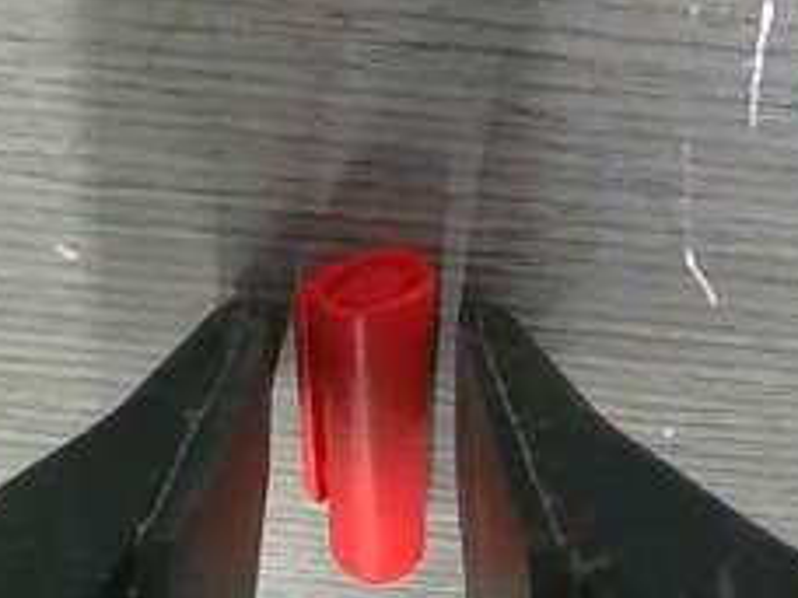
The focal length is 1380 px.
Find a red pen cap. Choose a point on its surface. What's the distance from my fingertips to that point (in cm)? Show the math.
Where the fingertips would meet: pixel (360, 334), depth ≈ 14.9 cm
Red pen cap: pixel (365, 312), depth ≈ 13.6 cm
Forward = object depth − fingertip depth = 13.6 − 14.9 = -1.3 cm
Right of the fingertips ≈ 0.1 cm
Down from the fingertips ≈ -0.4 cm
Straight-line distance = √(forward² + right² + down²) = √((-1.3)² + 0.1² + (-0.4)²) = 1.4 cm
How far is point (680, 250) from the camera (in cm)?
14.3
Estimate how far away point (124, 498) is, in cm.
9.0
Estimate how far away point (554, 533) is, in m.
0.084
